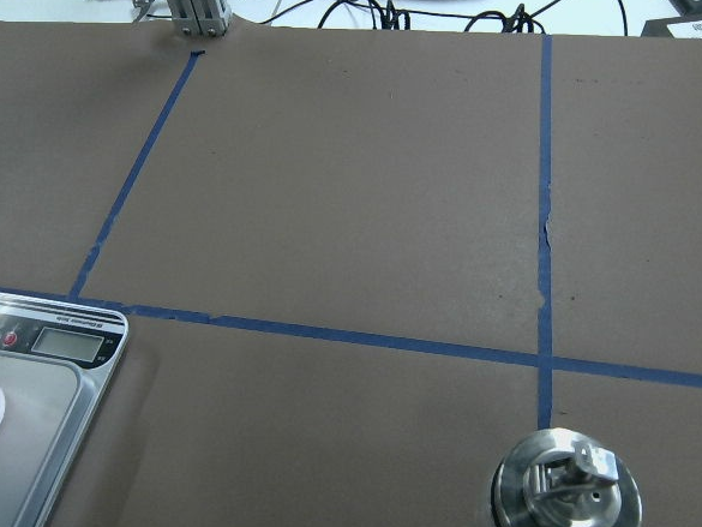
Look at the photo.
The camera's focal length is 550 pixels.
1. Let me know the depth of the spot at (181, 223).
Its depth is about 51.5 cm.
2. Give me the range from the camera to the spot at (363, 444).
Estimated at 38.6 cm.
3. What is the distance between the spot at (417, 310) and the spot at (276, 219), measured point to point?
Around 15.8 cm.
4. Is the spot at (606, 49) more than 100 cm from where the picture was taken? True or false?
false
